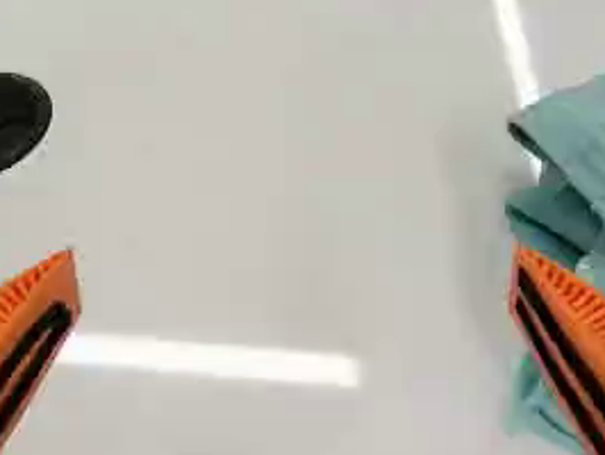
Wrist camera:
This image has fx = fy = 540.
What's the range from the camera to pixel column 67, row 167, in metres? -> 0.314 metres
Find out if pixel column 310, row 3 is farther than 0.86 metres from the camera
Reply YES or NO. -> NO
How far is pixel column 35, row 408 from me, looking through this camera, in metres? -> 0.251 metres
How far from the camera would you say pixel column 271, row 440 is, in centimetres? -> 24.8 centimetres
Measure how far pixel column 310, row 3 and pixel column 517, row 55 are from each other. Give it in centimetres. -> 15.5 centimetres
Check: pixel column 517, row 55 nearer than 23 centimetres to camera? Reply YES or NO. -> NO
